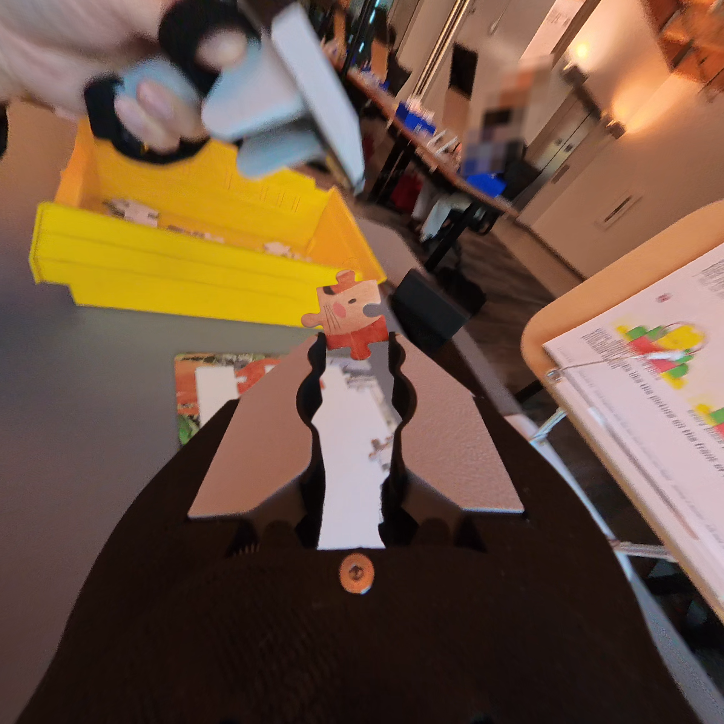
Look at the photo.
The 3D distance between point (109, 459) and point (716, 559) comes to 434 mm.
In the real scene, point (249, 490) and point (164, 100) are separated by 199 mm, point to point.
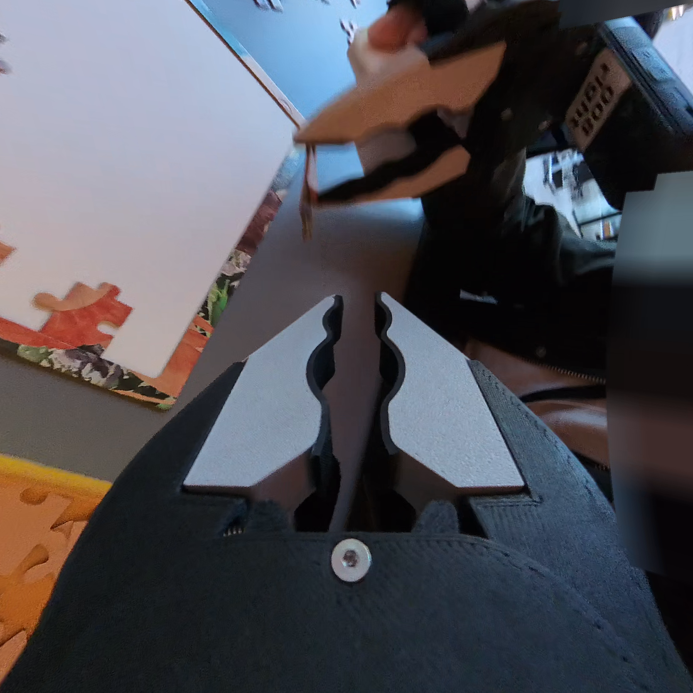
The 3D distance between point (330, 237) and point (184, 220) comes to 143 mm.
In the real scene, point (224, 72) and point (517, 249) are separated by 391 mm, point to point.
